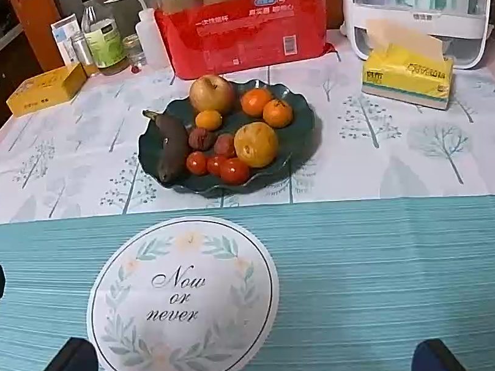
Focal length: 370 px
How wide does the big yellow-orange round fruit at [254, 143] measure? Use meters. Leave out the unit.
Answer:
0.050
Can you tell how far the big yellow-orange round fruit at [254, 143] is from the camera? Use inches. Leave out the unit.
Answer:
16.7
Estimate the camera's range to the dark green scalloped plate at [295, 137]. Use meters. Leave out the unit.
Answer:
0.467
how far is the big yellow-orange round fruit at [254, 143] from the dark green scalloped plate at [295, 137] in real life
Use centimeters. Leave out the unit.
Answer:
7.0
